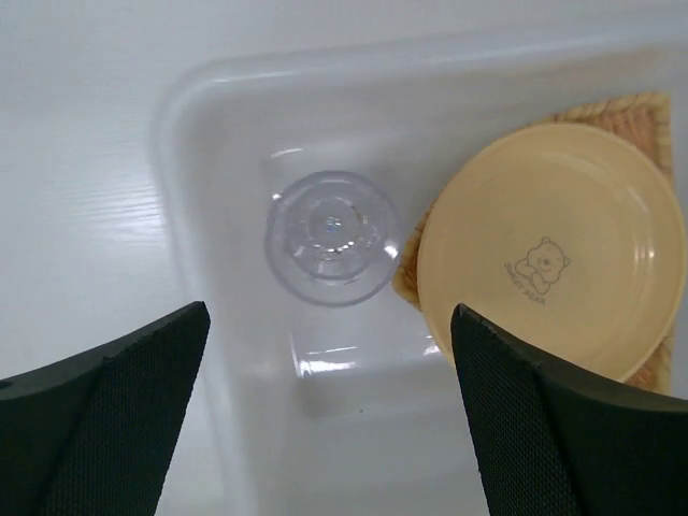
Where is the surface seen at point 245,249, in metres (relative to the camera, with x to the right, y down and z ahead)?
(-0.080, -0.010, 0.343)

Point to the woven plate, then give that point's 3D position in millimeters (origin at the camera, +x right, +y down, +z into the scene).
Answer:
(624,111), at (204, -110, 304)

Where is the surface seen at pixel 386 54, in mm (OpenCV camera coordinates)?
(22, -109, 220)

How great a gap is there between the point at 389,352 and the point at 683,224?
248mm

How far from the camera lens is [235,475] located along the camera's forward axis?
267 millimetres

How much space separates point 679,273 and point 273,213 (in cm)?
31.4

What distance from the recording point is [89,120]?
1.072 ft

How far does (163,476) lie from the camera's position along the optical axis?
11.5 centimetres

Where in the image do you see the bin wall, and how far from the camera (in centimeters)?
(195, 97), 21.7 centimeters

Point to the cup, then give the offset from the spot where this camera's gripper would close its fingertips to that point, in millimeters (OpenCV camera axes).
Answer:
[331,238], offset (-4, -36, 201)

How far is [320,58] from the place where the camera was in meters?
0.217

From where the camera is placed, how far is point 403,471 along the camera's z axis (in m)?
0.401

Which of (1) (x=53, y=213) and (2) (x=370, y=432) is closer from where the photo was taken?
(1) (x=53, y=213)

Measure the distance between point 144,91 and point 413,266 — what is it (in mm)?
246

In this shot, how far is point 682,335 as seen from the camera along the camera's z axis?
0.335m

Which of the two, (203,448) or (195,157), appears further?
(203,448)

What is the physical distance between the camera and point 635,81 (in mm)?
284

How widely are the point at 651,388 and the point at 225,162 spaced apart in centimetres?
37.4

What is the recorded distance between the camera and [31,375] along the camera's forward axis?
0.080 metres

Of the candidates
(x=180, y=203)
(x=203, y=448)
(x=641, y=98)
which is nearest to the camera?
(x=180, y=203)
